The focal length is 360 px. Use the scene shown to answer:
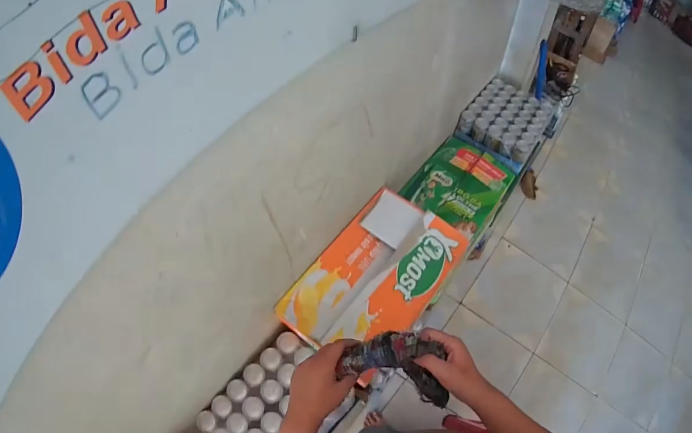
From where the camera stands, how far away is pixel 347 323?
0.737 meters

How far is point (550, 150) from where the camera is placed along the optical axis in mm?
1825

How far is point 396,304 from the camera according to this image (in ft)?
2.544

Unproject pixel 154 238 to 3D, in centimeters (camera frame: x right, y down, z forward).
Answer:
(-21.9, 2.2, 36.9)

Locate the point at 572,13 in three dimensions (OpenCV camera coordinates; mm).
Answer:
(1190, -1133, 1421)

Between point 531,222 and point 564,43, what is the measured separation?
1097 mm

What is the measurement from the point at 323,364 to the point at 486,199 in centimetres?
78.2

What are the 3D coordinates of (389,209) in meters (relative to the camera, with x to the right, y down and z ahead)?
(0.107, -0.017, 0.875)

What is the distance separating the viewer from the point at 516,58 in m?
1.195

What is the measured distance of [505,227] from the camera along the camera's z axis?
158.7 cm

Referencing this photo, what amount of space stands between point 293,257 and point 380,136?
320 millimetres

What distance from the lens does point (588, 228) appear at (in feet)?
5.028

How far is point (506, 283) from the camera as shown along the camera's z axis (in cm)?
146.1

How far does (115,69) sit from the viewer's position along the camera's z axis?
219mm

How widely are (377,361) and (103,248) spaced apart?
1.179 feet

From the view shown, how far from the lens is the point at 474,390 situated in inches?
15.53

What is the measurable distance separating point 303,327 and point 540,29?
1.252 m
